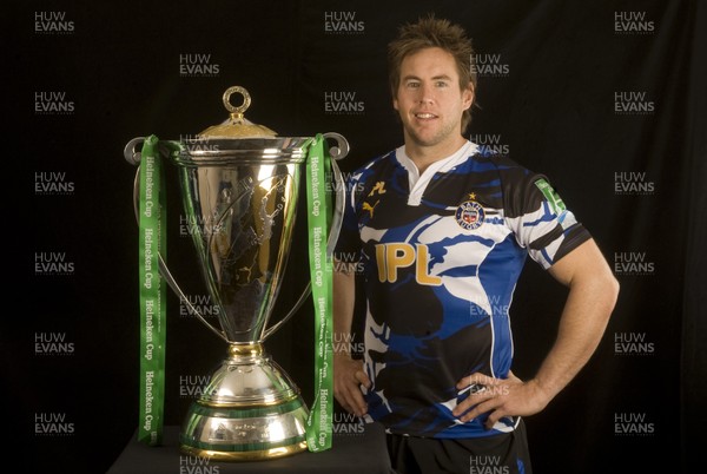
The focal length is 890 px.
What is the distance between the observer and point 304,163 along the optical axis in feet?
4.96

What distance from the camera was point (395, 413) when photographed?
2.10m

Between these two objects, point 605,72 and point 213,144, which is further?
point 605,72

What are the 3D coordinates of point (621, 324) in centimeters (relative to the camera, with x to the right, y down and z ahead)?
(73, 24, 243)

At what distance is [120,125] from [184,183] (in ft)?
3.52

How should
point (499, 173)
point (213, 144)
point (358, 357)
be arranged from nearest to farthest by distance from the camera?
point (213, 144) → point (499, 173) → point (358, 357)

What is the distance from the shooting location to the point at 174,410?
8.38ft

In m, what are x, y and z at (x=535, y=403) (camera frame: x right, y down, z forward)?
(0.43, 0.40, 2.11)

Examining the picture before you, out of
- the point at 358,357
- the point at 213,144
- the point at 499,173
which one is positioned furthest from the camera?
the point at 358,357

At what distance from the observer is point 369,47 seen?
7.94 feet

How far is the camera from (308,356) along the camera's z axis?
8.14 feet

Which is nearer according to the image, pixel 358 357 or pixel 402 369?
pixel 402 369

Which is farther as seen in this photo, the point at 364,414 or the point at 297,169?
the point at 364,414

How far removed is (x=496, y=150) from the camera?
2.41 meters

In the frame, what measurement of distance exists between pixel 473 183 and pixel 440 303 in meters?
0.29

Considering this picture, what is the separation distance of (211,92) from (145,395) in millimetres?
1166

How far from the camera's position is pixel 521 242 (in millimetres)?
2066

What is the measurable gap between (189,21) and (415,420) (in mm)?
1230

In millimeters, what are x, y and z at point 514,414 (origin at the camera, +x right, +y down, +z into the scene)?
(379, 418, 2094)

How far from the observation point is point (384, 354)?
83.2 inches

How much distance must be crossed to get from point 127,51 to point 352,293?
91 cm

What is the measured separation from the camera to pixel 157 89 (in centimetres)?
245

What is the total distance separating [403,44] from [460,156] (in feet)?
1.02
